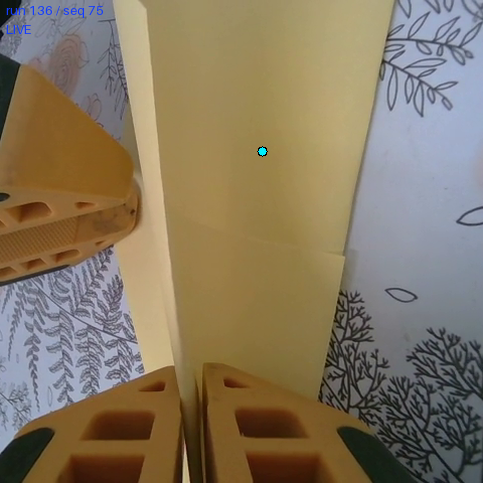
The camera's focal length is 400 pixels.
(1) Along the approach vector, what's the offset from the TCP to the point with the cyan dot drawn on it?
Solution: About 0.029 m
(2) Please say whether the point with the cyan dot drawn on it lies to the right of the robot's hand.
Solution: Yes
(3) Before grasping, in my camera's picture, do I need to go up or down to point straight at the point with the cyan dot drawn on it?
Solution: Up
